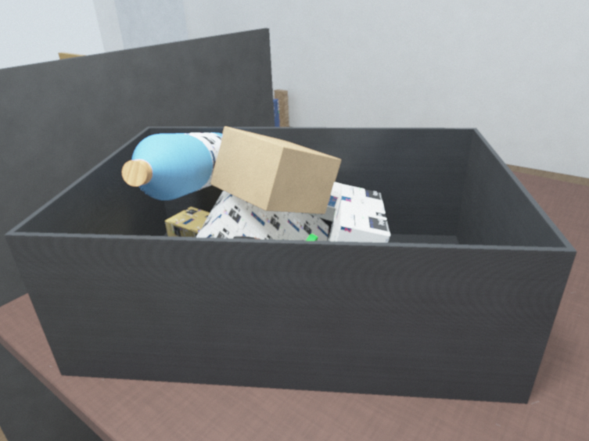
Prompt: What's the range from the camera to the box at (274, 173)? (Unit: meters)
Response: approx. 0.58 m

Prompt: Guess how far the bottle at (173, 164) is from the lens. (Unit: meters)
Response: approx. 0.56 m

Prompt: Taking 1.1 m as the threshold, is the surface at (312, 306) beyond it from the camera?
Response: nope

